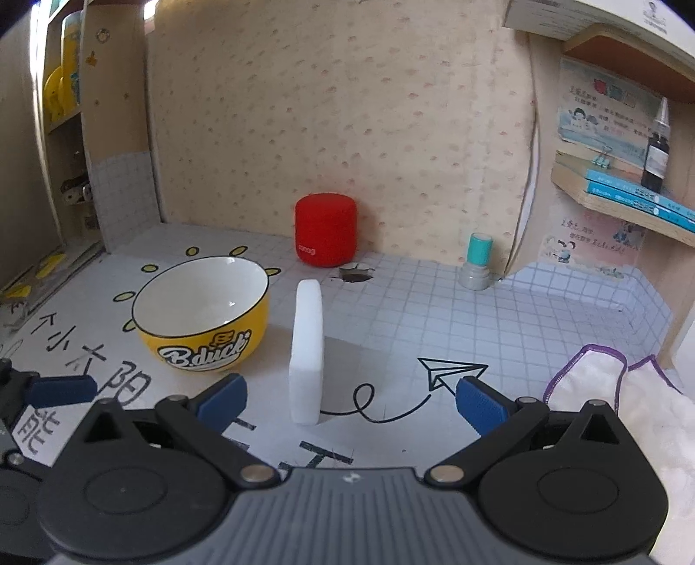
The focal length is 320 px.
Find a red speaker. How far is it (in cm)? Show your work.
Position in the image: (325, 230)
Edge pixels: (294, 230), (357, 230)
Apparent span = 357 - 294 = 63 px
Physical span: about 7.9 cm
Depth = focal length * physical span / apparent span = 320 * 7.9 / 63 = 40.1 cm
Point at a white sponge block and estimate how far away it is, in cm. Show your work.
Position in the image: (308, 347)
Edge pixels: (290, 351), (324, 353)
Apparent span = sqrt((324 - 290)^2 + (353 - 351)^2) = 34 px
Physical span: about 2.1 cm
Depth = focal length * physical span / apparent span = 320 * 2.1 / 34 = 19.8 cm
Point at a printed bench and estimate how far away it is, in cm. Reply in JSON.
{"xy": [435, 312], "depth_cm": 33.0}
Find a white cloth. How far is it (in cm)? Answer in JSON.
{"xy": [608, 391], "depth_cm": 21.1}
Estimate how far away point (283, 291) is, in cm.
36.0
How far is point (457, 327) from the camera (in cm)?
30.9
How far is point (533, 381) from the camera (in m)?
0.24
